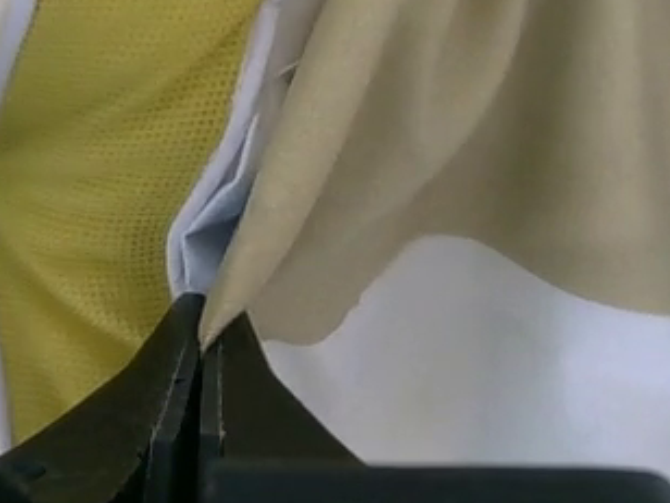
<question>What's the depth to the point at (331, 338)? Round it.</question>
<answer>~0.18 m.</answer>
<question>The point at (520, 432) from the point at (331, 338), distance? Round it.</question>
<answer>~0.05 m.</answer>
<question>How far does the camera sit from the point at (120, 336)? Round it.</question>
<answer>~0.15 m.</answer>
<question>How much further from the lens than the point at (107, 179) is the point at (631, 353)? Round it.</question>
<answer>~0.05 m.</answer>
